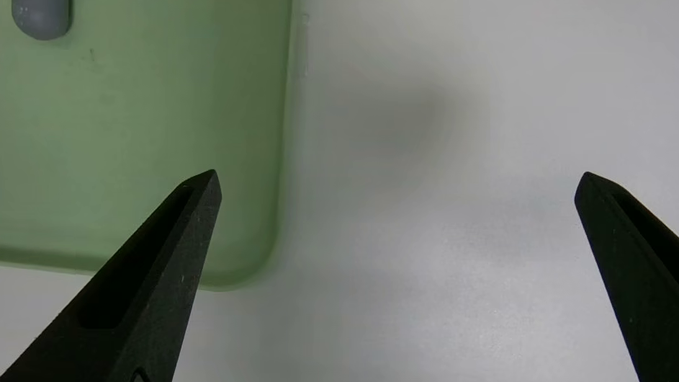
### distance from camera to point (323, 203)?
Looks like 246 mm.

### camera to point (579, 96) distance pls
Roughly 233 mm from the viewpoint.

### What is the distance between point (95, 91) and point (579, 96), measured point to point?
It comes to 250 mm.

